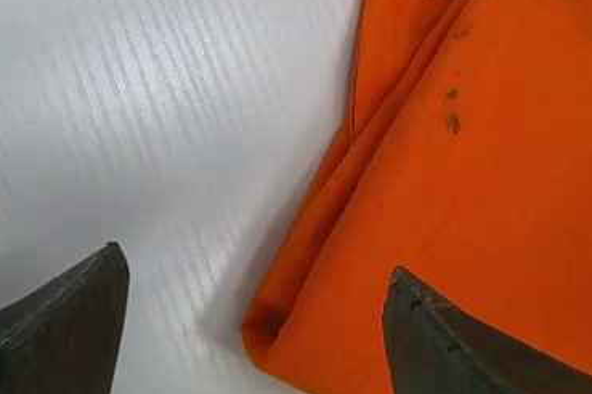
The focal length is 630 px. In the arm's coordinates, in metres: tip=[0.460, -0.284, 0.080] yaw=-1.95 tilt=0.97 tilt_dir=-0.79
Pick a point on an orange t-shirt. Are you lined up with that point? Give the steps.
Orange t-shirt: pixel (510, 181)
Going straight down, the gripper lands at: (165, 261)
Error right in the image ≈ 0.120 m
Error up in the image ≈ 0.025 m
Image right, in the arm's axes = (cos(yaw), sin(yaw)) = (cos(-1.95), sin(-1.95)) = (-0.370, -0.929)
Image up, in the arm's axes = (-sin(yaw), cos(yaw)) = (0.929, -0.370)
Move = error right × image right + error up × image up = 0.120 × (-0.370, -0.929) + 0.025 × (0.929, -0.370) = (-0.021, -0.121) m
New position = tip + move = (0.460, -0.284) + (-0.021, -0.121) = (0.439, -0.405) m
Length of the move = √((-0.021)² + (-0.121)²) = 0.123 m
Lined up (within 0.02 m)? 0.123 ≥ 0.02, so no
